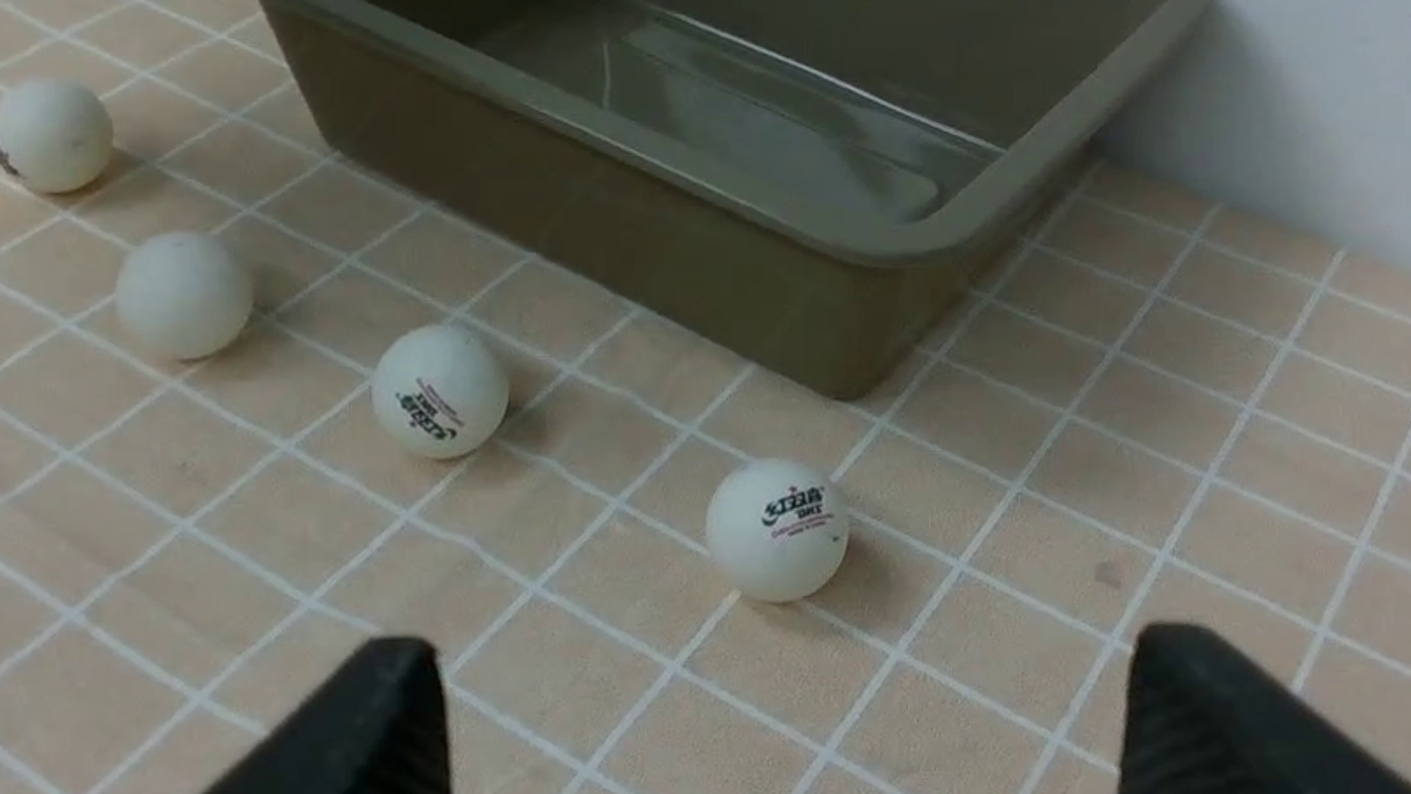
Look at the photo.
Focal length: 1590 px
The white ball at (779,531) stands 4 cm high.
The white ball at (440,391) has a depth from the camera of 46 cm.
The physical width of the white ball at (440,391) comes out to 4 cm.
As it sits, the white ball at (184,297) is 4 cm tall.
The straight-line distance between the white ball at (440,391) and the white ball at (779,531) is 11 cm.
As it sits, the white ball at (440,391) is 4 cm tall.
